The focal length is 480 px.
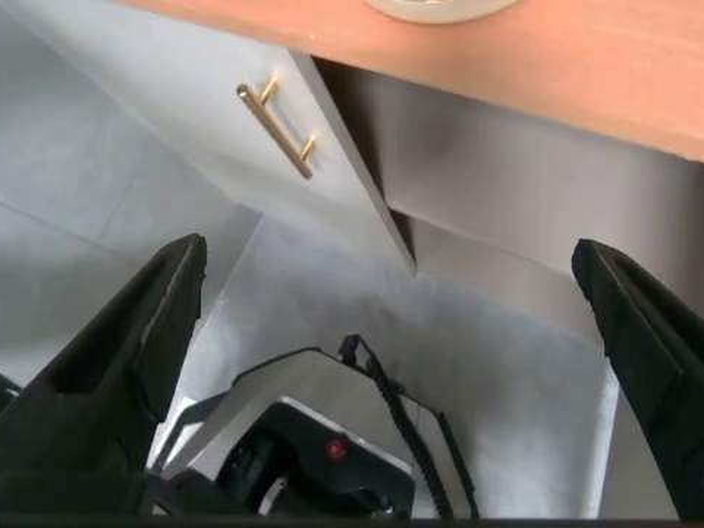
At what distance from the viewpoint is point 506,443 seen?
0.917 m

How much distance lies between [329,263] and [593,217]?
64.2cm

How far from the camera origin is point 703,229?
1.673 feet

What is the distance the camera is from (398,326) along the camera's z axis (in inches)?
40.20

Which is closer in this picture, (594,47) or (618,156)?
(594,47)

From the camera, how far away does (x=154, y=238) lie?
89.6 cm

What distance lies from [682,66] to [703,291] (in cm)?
35.9

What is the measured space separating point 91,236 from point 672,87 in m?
0.805

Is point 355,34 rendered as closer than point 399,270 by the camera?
Yes

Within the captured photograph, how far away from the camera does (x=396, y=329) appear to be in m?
1.021

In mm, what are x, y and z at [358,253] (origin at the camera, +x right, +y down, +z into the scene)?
(17, -25, 1078)

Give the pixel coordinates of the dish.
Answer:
(440, 8)

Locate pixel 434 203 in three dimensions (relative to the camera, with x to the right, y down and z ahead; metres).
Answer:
(0.107, -0.078, 0.609)

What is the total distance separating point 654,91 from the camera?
0.765 ft

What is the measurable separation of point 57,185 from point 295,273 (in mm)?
529

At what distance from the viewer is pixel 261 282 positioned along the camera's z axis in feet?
3.730

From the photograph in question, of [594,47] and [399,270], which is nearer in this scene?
[594,47]

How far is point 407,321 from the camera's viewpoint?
1.018m
